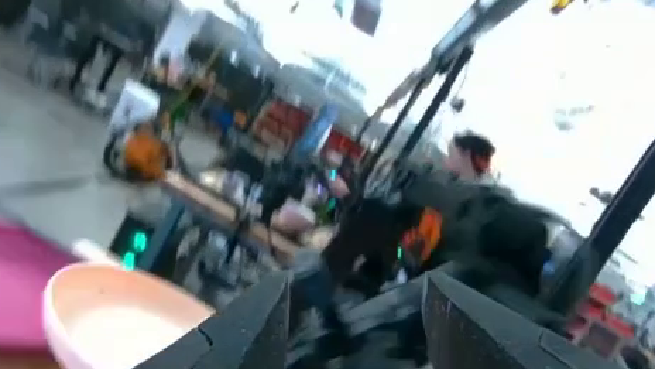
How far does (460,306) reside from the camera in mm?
84

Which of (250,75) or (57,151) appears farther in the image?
(250,75)

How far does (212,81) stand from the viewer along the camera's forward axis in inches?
187.68

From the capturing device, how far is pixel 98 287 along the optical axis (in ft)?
1.221

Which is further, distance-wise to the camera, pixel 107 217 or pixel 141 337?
pixel 107 217

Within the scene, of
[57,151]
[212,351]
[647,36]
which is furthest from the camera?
[57,151]

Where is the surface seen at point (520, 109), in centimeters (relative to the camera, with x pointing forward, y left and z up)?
(398.9, -165.5, 63.8)

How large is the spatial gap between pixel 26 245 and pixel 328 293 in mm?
346

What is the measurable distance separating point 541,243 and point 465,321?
32.1 cm

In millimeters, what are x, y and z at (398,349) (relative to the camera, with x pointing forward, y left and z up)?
(348, -55, -128)

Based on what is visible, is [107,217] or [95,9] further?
[95,9]

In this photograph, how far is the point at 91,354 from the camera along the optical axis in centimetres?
31.1

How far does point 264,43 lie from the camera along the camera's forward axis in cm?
470.4

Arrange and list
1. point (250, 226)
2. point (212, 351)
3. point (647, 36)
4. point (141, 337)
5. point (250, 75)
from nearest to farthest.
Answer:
point (212, 351) → point (141, 337) → point (250, 226) → point (647, 36) → point (250, 75)

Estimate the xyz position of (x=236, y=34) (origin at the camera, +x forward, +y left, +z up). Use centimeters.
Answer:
(471.7, 92.7, 151.1)

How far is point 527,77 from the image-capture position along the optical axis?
3.886 m

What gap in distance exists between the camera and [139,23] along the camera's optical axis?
4.760 meters

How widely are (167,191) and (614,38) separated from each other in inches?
126.23

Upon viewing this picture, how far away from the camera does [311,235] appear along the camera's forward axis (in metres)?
1.987

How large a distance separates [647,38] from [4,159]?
444.8 centimetres

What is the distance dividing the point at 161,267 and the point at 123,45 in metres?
3.524

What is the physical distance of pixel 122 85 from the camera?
4.868 m

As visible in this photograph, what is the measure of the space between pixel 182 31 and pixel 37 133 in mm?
1734
